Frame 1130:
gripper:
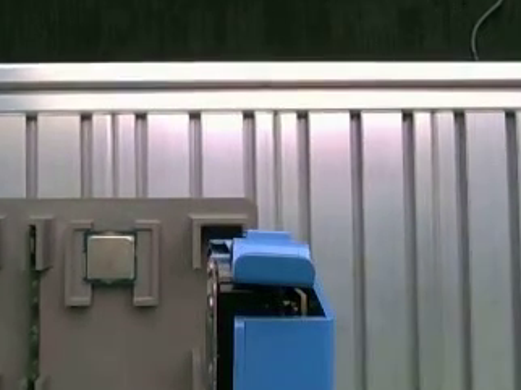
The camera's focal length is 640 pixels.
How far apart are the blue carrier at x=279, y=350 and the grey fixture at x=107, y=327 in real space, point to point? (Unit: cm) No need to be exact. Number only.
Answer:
34
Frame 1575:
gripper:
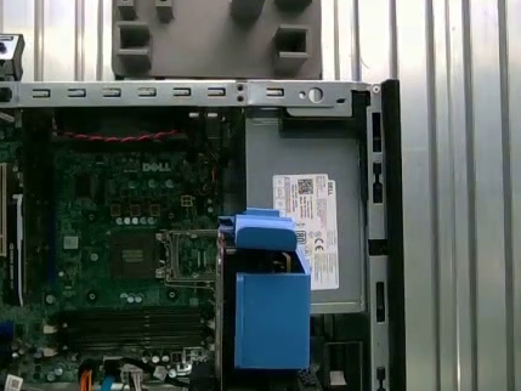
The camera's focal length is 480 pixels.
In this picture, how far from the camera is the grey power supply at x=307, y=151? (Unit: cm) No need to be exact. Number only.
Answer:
33
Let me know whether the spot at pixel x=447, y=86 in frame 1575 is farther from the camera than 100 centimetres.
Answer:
No
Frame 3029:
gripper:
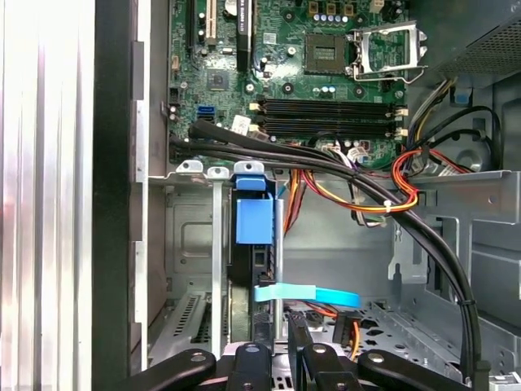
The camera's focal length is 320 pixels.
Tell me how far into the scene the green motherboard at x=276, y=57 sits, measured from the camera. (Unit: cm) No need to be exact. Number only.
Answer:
33
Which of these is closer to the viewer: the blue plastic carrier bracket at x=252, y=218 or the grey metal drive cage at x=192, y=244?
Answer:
blue plastic carrier bracket
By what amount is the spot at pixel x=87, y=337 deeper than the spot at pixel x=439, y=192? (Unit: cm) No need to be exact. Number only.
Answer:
5
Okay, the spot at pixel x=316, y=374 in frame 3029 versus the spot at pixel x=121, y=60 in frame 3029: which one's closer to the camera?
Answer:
spot at pixel x=316, y=374 in frame 3029
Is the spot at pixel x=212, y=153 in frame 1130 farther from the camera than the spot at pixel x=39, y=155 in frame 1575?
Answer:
Yes
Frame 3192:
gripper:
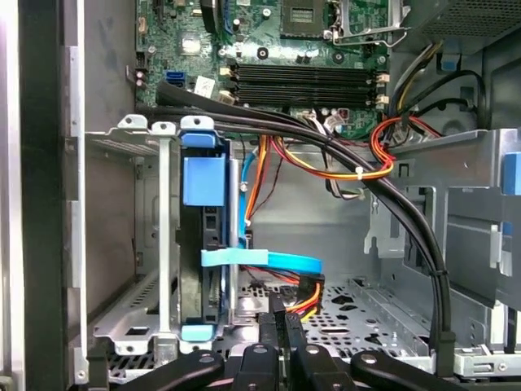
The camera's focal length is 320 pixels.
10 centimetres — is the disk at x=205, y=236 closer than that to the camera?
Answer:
No
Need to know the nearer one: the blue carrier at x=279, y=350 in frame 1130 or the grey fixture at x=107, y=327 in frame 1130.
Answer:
blue carrier
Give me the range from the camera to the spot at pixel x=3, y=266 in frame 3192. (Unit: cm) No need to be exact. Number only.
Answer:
32
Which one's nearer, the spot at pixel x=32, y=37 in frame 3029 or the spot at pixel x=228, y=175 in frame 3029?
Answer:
spot at pixel x=228, y=175 in frame 3029
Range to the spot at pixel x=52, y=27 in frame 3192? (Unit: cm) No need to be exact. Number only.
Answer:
15
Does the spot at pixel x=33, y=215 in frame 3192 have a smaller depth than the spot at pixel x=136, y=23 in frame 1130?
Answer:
Yes
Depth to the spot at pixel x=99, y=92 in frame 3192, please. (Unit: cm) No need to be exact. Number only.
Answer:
23
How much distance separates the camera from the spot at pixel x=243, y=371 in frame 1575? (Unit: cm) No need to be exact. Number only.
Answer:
14
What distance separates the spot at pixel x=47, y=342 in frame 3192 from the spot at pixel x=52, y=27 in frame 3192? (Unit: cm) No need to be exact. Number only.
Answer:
15
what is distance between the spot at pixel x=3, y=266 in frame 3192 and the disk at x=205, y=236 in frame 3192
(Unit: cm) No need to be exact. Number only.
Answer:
27
